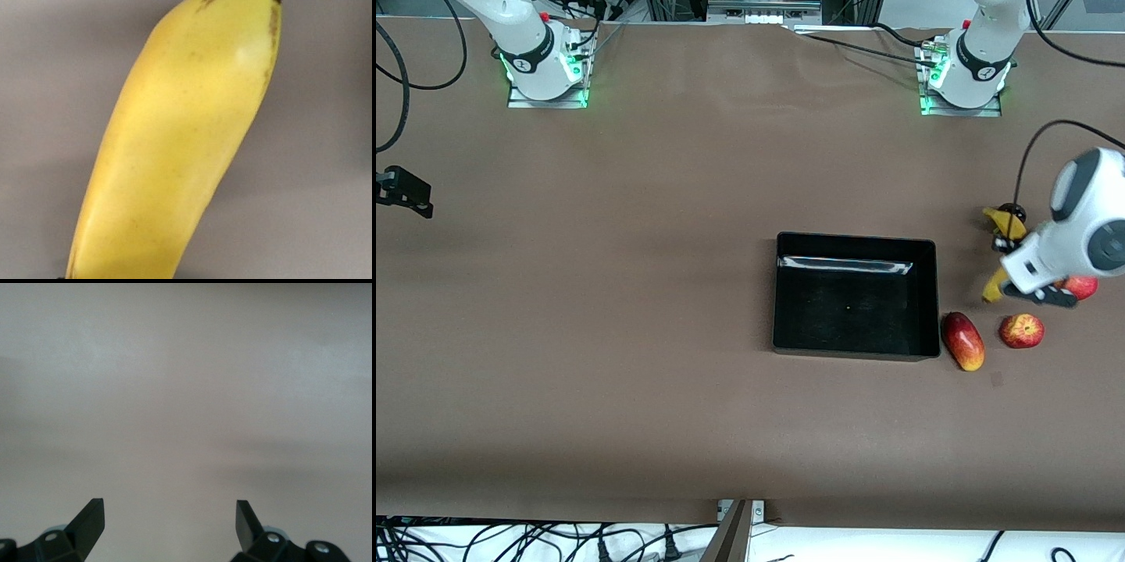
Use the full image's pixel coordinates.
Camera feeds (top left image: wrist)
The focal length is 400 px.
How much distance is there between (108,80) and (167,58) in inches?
5.04

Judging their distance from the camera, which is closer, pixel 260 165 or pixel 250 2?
pixel 250 2

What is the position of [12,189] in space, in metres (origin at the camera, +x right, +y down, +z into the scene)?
(-0.116, 0.034, 0.254)

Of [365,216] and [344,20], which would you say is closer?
[344,20]

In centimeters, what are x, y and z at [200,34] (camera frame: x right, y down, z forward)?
(0.3, -2.7, 10.3)

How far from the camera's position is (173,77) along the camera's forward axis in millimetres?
103

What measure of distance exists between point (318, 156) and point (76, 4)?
17.0cm

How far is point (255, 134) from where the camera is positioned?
0.248 meters

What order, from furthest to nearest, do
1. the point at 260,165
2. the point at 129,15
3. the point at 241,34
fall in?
1. the point at 260,165
2. the point at 129,15
3. the point at 241,34

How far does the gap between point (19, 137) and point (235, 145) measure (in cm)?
16.9

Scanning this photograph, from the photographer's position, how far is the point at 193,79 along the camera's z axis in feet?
0.339

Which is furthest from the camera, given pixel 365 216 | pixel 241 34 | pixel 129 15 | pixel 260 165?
pixel 365 216

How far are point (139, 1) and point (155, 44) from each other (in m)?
0.111

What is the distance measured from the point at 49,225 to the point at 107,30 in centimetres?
14.4

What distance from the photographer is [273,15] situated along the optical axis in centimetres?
10.5

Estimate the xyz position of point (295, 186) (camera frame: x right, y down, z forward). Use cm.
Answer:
(7.0, 3.1, 26.7)

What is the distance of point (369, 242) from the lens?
293mm

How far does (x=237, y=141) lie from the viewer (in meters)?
0.114

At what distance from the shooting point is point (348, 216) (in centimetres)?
28.1

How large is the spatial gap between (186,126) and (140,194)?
0.023 meters

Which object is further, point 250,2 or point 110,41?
point 110,41

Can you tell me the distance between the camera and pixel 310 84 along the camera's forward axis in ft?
0.772

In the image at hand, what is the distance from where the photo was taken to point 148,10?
210mm
